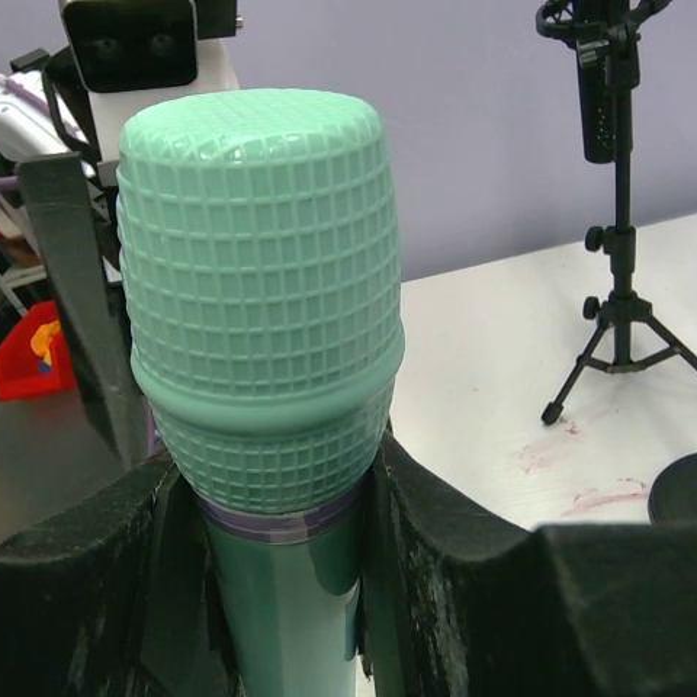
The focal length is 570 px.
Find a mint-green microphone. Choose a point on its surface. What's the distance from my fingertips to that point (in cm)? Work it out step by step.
Where the fingertips would meet: at (285, 427), depth ≈ 14.9 cm
Mint-green microphone: at (262, 269), depth ≈ 6.7 cm
Ahead = object depth − fingertip depth = 6.7 − 14.9 = -8.2 cm
Right of the fingertips ≈ 0.1 cm
Down from the fingertips ≈ -2.9 cm
Straight-line distance = √(ahead² + right² + down²) = √((-8.2)² + 0.1² + (-2.9)²) = 8.7 cm
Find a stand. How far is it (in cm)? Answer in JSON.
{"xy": [626, 311], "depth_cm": 49.2}
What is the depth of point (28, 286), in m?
2.471
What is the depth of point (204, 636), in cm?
11.1
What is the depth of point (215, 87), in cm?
21.6
